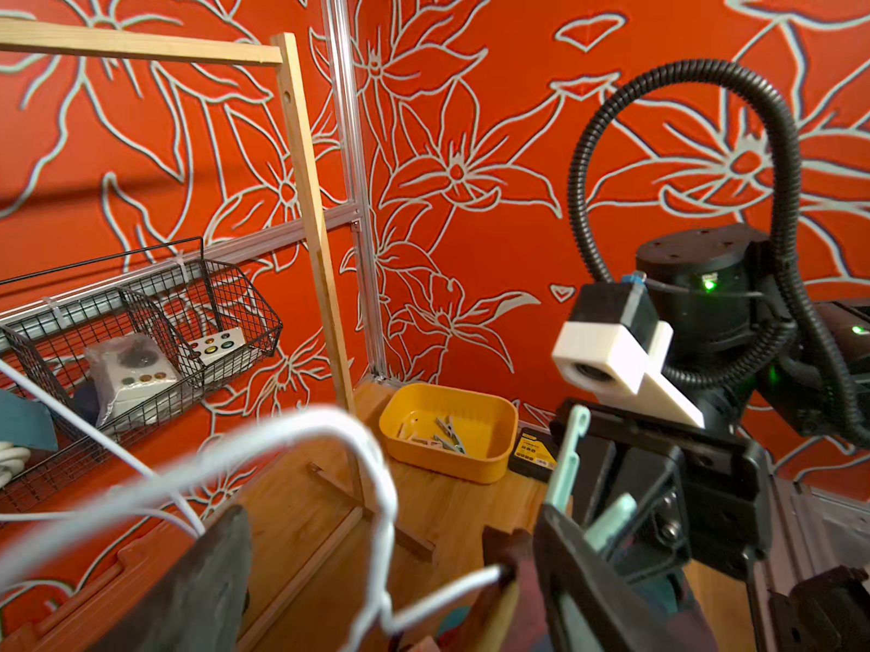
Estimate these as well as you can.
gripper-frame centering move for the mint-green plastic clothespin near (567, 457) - right: 88 mm / down: 56 mm
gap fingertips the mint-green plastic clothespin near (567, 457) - 127 mm
